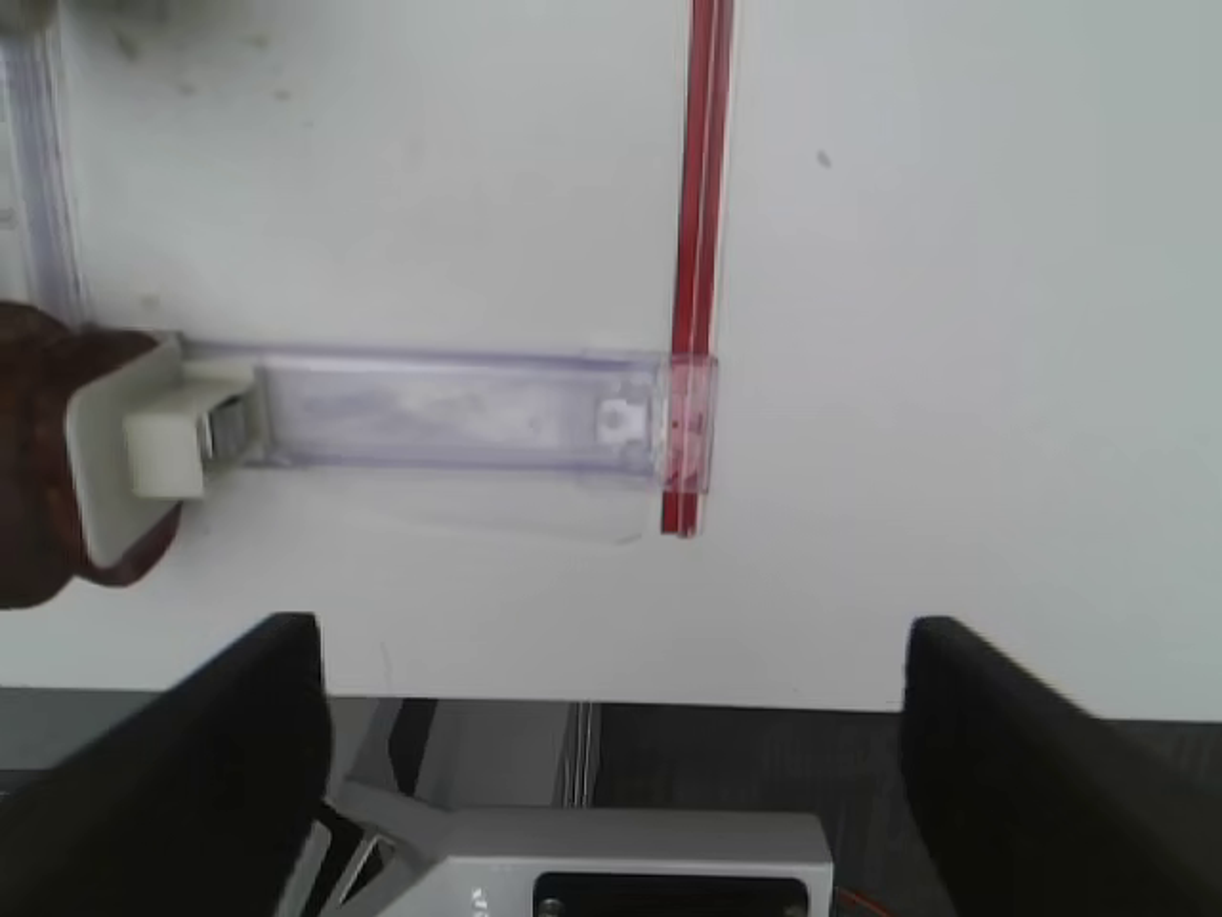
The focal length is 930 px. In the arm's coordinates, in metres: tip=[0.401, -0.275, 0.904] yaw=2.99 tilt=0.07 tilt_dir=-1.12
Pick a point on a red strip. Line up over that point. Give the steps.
Red strip: at (701, 258)
Spot straight below the gripper: (631, 386)
Error right in the image ~ 0.018 m
Error up in the image ~ 0.034 m
Image right, in the arm's axes = (cos(yaw), sin(yaw)) = (cos(2.99), sin(2.99)) = (-0.989, 0.151)
Image up, in the arm's axes = (-sin(yaw), cos(yaw)) = (-0.151, -0.989)
Move = error right * image right + error up * image up = 0.018 * (-0.989, 0.151) + 0.034 * (-0.151, -0.989) = (-0.023, -0.031) m
Goal = tip + move = (0.401, -0.275) + (-0.023, -0.031) = (0.378, -0.306) m
Distance to move = sqrt((-0.023)**2 + (-0.031)**2) = 0.039 m
Lined up to begin with (within 0.02 m)? 0.039 >= 0.02, so no
